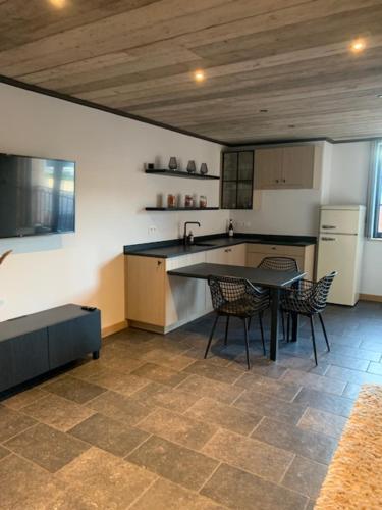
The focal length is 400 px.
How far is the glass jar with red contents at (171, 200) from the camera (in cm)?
513.7
